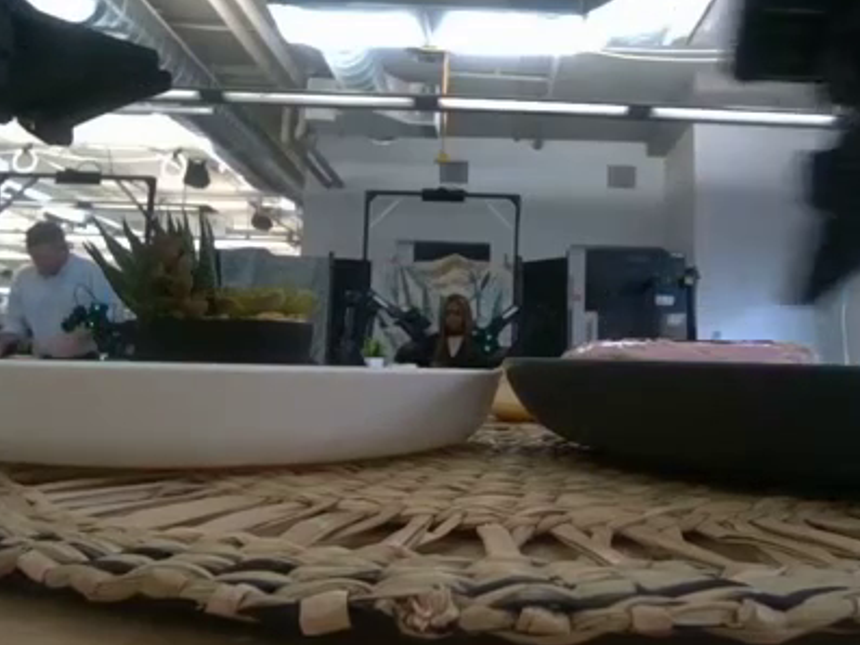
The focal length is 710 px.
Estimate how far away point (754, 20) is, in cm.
28.7
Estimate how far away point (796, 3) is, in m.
0.273
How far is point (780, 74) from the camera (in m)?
0.313
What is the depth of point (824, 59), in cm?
29.8
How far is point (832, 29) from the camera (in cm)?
28.2
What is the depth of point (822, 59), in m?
0.299
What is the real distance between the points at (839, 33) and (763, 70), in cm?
3.6
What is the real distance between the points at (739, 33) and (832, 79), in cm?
4.9
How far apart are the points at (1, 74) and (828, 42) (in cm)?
38.5
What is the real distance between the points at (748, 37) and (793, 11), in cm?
2.2
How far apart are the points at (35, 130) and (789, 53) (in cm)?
43.6
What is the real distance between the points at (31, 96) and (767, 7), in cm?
36.2
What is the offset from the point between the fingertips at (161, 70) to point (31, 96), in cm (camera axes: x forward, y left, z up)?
-3.7, 5.0, -2.5
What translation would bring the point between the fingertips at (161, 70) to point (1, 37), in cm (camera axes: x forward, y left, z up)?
-5.8, 5.1, -0.3
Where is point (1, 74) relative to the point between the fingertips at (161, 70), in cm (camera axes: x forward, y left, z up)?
-5.7, 5.2, -2.0
